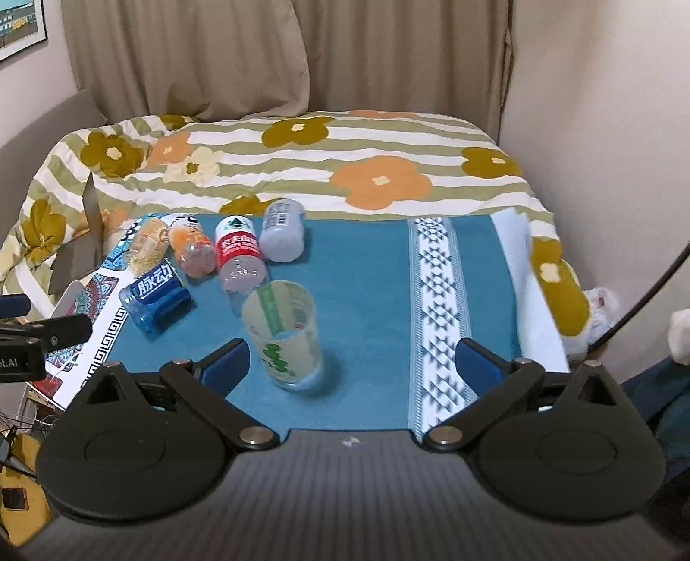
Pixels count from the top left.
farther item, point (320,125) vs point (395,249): Point (320,125).
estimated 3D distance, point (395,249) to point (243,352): 0.355 m.
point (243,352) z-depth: 0.123 m.
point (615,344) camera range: 0.619 m.
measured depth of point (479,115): 1.305 m.
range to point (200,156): 1.090 m.
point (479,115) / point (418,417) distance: 1.438 m.
